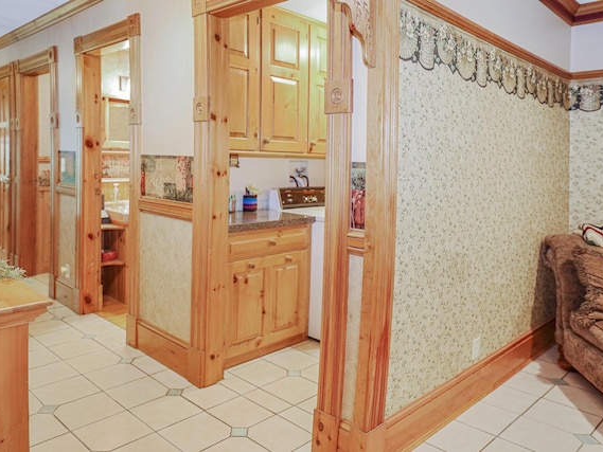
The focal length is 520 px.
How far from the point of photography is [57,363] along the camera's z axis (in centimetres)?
323

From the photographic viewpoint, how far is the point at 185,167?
119 inches

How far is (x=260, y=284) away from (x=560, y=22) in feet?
8.94

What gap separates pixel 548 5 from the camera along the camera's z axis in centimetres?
339

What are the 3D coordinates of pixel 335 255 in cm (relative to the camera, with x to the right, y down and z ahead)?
(14, 12, 218)

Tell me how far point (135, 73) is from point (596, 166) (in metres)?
3.31

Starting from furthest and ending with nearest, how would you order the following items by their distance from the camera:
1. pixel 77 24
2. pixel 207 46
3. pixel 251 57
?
pixel 77 24, pixel 251 57, pixel 207 46

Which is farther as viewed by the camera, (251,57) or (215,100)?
(251,57)

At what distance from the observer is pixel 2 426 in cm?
151

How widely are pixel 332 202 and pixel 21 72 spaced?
4181mm

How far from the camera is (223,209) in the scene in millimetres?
2923

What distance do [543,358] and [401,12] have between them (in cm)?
262

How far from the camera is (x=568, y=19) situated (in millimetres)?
3712

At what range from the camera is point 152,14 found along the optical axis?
10.5ft

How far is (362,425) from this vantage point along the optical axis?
6.97 feet

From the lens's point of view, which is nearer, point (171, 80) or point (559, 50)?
point (171, 80)

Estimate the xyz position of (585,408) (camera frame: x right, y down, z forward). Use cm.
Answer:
(154, 99, 285)

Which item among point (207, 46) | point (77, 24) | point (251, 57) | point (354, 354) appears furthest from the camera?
point (77, 24)

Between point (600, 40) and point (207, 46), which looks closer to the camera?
point (207, 46)

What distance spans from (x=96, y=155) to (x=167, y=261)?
1.49m

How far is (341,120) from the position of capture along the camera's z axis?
2.12 meters

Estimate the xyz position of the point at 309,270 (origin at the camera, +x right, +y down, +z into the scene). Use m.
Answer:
(0.06, 0.31, 3.67)

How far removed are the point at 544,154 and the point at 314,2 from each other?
1.84 meters
